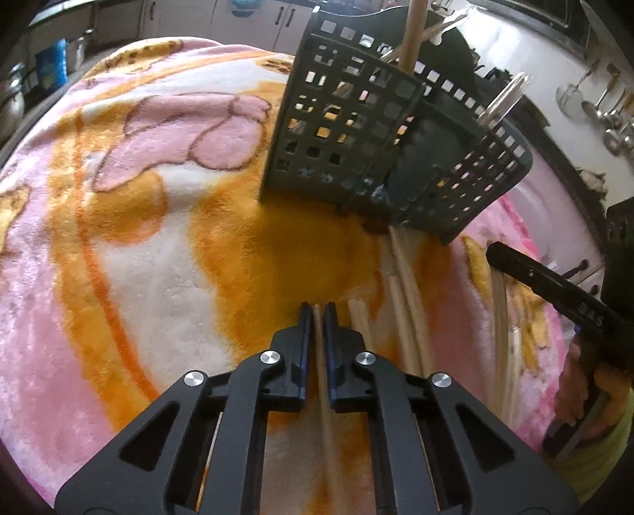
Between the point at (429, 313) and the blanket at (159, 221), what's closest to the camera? the blanket at (159, 221)
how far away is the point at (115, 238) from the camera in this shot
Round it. about 4 inches
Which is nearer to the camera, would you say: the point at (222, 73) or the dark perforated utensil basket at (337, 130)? the dark perforated utensil basket at (337, 130)
